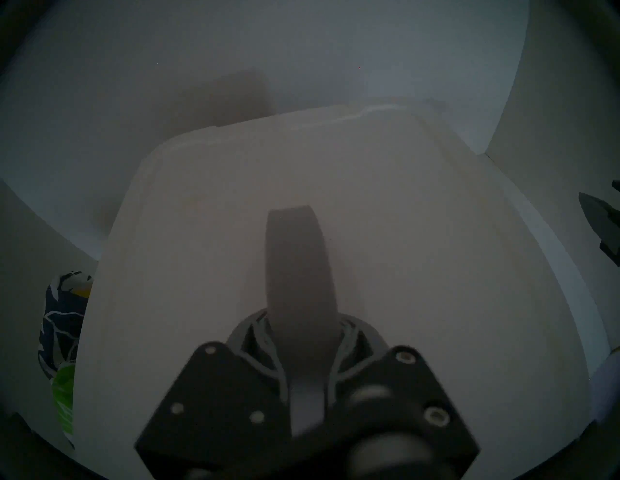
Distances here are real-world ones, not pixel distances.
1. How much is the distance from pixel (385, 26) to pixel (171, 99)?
30.2 centimeters
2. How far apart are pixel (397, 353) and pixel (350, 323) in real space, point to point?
2.9 centimeters
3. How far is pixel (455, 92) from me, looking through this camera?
37.2 centimeters
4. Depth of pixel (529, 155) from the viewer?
39.6 centimeters
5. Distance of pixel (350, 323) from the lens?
10.4 centimeters
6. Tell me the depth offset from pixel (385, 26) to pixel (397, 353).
-18.9 centimeters
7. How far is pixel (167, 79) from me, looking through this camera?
26.0 centimeters
